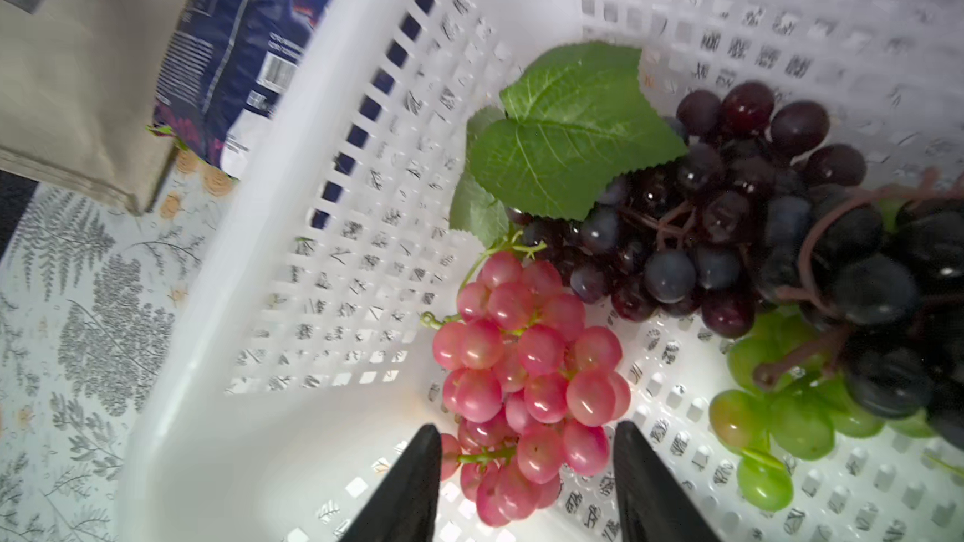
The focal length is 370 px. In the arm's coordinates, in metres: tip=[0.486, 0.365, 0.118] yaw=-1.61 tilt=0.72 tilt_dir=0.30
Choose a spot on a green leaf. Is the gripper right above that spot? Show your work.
Green leaf: pixel (585, 130)
Going straight down, the gripper lands at: (553, 410)
Offset right in the image ~ 0.014 m
Offset up in the image ~ 0.092 m
Image right, in the arm's axes = (cos(yaw), sin(yaw)) = (cos(-1.61), sin(-1.61)) = (-0.039, -0.999)
Image up, in the arm's axes = (-sin(yaw), cos(yaw)) = (0.999, -0.039)
Move = offset right * image right + offset up * image up = 0.014 * (-0.039, -0.999) + 0.092 * (0.999, -0.039) = (0.091, -0.018) m
Goal = tip + move = (0.486, 0.365) + (0.091, -0.018) = (0.577, 0.347) m
Length of the move = sqrt(0.091**2 + (-0.018)**2) = 0.093 m
Lined up (within 0.02 m)? 0.093 >= 0.02, so no
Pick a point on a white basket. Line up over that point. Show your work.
White basket: pixel (870, 3)
Going straight down, the gripper lands at: (553, 410)
Offset right in the image ~ 0.100 m
Offset up in the image ~ 0.115 m
Image right, in the arm's axes = (cos(yaw), sin(yaw)) = (cos(-1.61), sin(-1.61)) = (-0.039, -0.999)
Image up, in the arm's axes = (-sin(yaw), cos(yaw)) = (0.999, -0.039)
Move = offset right * image right + offset up * image up = 0.100 * (-0.039, -0.999) + 0.115 * (0.999, -0.039) = (0.111, -0.104) m
Goal = tip + move = (0.486, 0.365) + (0.111, -0.104) = (0.597, 0.261) m
Length of the move = sqrt(0.111**2 + (-0.104)**2) = 0.152 m
Already lined up (within 0.02 m)? 0.152 >= 0.02, so no
